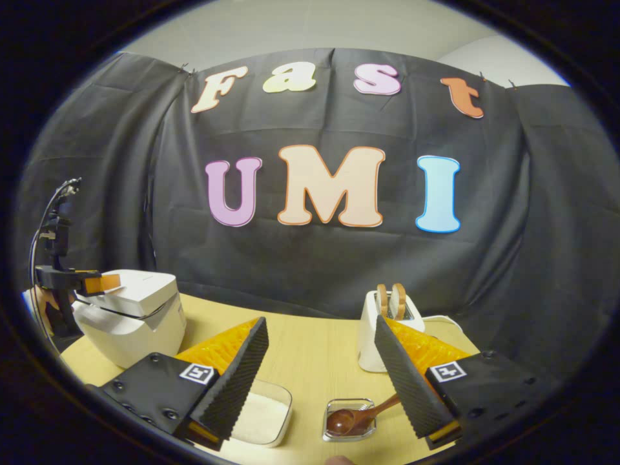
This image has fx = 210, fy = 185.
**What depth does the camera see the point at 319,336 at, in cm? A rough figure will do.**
Around 55 centimeters.

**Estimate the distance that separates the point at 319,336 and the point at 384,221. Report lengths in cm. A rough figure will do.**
Best guess: 50 centimeters.

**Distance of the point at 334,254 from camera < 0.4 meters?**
Nope

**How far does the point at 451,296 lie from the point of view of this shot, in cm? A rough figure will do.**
I'd say 66 centimeters.

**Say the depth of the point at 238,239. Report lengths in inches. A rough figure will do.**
32 inches.

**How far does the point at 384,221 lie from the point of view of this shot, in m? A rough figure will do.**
Looks like 0.73 meters.

